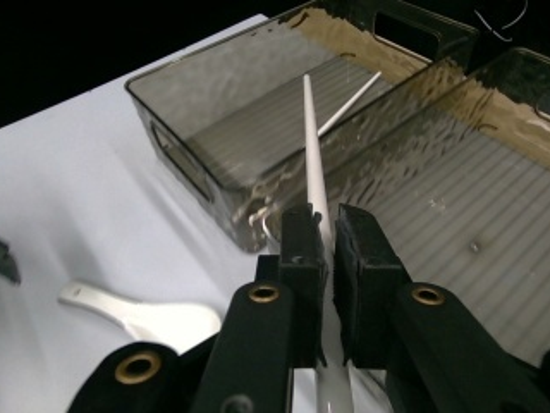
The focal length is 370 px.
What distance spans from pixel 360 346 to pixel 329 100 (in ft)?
1.111

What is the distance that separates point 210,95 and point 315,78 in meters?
0.122

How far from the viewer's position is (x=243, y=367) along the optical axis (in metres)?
0.052

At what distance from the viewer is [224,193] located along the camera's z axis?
0.228 m

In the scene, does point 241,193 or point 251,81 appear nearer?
point 241,193

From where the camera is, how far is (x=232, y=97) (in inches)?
14.75

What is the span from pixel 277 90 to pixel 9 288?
0.978ft

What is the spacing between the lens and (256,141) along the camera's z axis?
355 millimetres

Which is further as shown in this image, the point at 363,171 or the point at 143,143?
the point at 143,143

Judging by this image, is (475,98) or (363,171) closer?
(363,171)

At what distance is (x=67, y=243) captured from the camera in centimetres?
30.6

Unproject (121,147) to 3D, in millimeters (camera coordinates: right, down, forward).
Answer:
(-152, -59, 373)

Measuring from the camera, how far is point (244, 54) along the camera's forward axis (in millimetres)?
356

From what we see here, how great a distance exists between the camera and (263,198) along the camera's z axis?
240 mm

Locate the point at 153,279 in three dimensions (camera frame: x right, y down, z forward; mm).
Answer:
(-89, 54, 277)

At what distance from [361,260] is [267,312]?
0.87 inches

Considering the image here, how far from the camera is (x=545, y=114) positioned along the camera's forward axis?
11.69 inches
